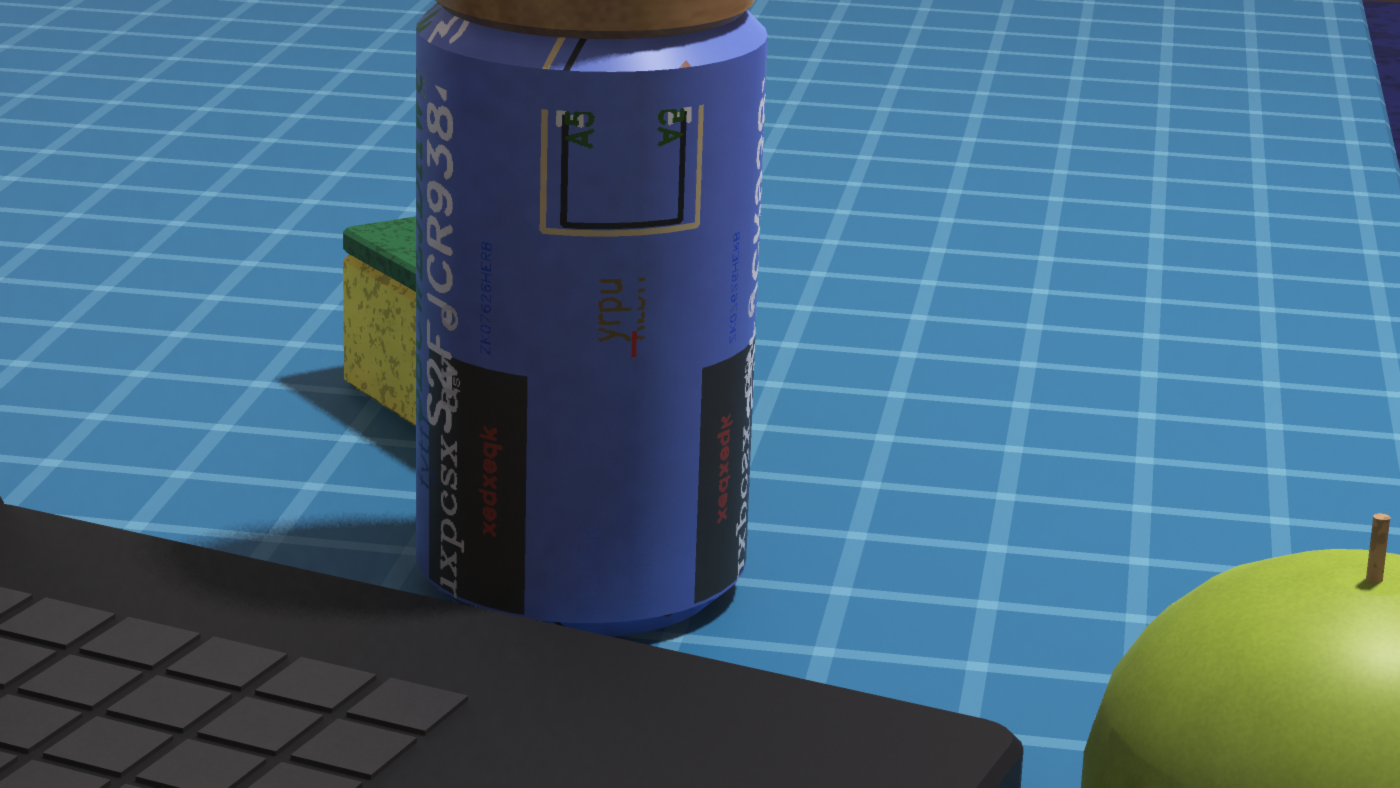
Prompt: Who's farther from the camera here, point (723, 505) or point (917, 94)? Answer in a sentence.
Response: In terms of distance to the camera, between point (723, 505) and point (917, 94) the larger belongs to point (917, 94).

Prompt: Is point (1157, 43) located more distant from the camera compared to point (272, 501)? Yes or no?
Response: Yes.

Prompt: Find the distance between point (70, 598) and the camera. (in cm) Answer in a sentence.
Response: The estimated depth of point (70, 598) from the camera is 58.5 cm.

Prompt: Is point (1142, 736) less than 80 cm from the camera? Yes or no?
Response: Yes.

